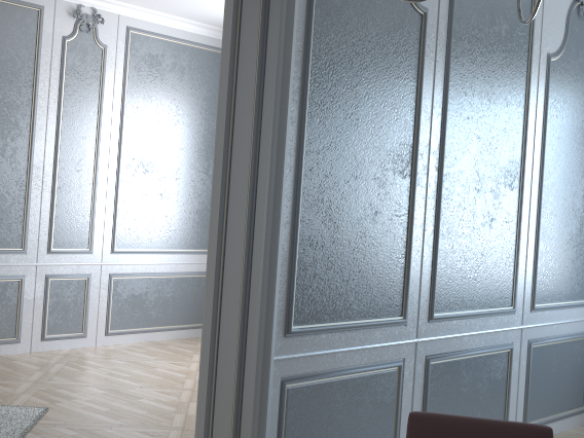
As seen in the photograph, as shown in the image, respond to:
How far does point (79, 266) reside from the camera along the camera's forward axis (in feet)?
23.5

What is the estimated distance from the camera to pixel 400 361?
414cm

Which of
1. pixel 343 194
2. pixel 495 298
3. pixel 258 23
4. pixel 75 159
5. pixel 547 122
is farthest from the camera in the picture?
pixel 75 159

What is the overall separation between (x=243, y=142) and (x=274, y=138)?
157 millimetres

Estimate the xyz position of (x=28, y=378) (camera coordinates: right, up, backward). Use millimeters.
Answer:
(-1706, -1034, -5977)

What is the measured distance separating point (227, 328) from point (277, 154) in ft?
2.31

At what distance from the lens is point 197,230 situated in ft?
26.5

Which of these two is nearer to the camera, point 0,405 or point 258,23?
point 258,23

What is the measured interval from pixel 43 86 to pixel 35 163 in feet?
1.90

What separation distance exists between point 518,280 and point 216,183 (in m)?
2.06

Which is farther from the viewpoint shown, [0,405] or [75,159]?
[75,159]

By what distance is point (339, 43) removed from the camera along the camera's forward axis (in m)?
3.67

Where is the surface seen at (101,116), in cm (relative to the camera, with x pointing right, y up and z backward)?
(-150, 81, -721)

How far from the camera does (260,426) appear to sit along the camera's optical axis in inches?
137

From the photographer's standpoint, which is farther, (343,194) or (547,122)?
(547,122)

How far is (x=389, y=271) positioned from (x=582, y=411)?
2.32m

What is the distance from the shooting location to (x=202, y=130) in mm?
8025

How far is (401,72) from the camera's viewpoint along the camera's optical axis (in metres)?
4.00

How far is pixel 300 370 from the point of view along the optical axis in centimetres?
362

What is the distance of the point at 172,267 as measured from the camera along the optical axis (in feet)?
25.9

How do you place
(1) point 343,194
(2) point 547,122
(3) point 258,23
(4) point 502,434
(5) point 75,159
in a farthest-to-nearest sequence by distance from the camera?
(5) point 75,159 > (2) point 547,122 > (1) point 343,194 > (3) point 258,23 > (4) point 502,434

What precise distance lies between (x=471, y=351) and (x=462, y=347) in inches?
3.4

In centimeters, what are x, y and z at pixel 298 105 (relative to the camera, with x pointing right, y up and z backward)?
(3, 44, -351)
